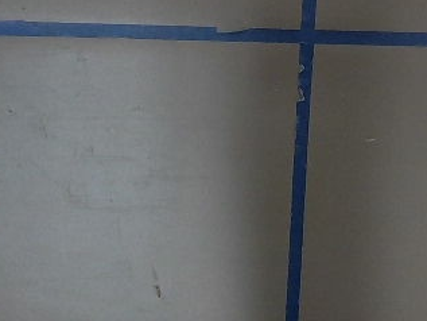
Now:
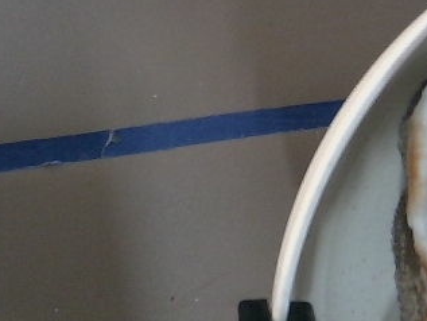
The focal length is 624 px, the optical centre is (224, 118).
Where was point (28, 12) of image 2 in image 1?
out of view
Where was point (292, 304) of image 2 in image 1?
on the gripper
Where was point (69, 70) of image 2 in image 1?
out of view
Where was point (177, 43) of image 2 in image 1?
out of view
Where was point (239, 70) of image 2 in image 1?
out of view
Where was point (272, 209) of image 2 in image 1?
out of view
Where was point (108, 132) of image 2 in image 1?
out of view
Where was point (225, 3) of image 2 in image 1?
out of view
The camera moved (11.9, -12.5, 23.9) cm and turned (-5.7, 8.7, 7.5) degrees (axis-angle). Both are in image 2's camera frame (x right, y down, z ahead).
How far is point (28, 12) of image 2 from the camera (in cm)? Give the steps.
Same point in image 1: out of view, so can't triangulate
Depth by eye ≈ 19.9 cm
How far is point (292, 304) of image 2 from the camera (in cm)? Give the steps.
Same point in image 1: it moves with the camera, so can't triangulate
Depth by eye ≈ 15.5 cm
